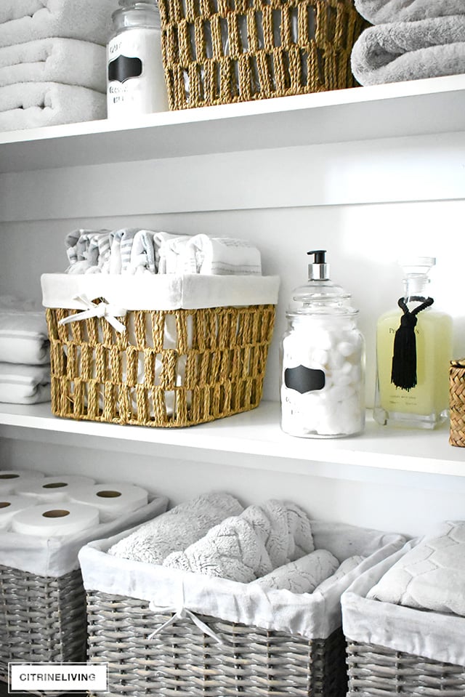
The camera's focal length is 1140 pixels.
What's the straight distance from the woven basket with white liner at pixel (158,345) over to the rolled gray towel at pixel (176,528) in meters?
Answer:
Approximately 0.26 m.
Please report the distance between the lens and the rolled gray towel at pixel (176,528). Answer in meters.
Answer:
Roughly 1.55 m.
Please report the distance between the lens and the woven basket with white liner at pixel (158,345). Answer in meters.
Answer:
1.46 m.
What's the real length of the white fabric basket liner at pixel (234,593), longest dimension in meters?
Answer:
Roughly 0.39 m at its longest.
